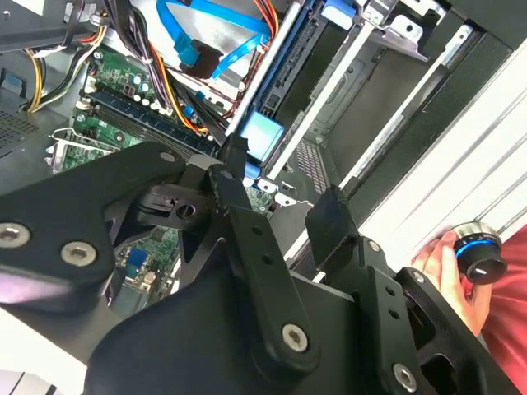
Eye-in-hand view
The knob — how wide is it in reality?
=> 5.2 cm.
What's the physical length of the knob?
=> 7.8 cm.
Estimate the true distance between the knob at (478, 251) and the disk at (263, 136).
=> 33.2 cm.
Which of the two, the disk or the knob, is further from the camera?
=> The knob.
